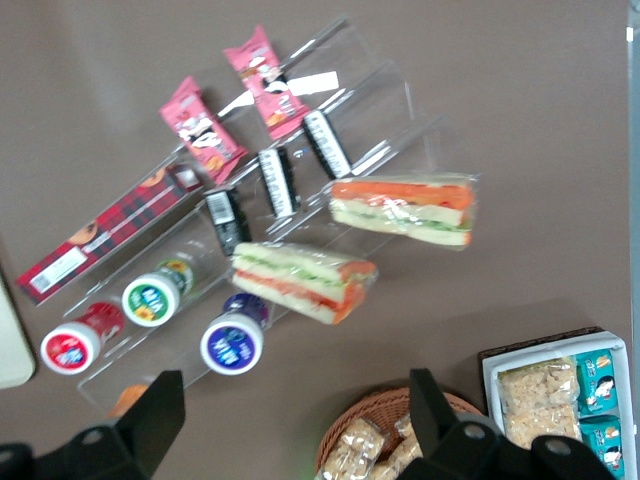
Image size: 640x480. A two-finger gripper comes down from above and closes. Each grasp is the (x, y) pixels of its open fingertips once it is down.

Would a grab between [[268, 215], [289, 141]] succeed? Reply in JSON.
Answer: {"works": false, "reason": "blocked"}

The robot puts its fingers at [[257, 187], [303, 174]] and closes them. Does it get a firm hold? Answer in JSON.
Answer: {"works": true}

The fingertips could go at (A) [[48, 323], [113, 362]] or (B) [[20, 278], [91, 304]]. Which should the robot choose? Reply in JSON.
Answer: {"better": "A", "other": "misses"}

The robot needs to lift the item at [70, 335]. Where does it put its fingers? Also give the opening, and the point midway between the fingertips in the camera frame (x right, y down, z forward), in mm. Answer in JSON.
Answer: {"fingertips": [[60, 314], [106, 362]], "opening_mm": 75, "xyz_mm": [-280, 114, 444]}

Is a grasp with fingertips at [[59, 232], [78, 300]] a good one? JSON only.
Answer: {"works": false, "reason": "off_balance"}

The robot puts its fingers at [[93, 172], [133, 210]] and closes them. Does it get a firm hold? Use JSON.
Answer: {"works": false, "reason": "finger_hits_object"}

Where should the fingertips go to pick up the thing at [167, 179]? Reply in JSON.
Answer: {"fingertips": [[95, 213], [129, 254]]}

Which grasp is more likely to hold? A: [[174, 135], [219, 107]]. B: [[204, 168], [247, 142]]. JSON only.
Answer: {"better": "A", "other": "blocked"}

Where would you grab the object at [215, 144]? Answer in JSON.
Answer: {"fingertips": [[171, 139], [234, 117]]}

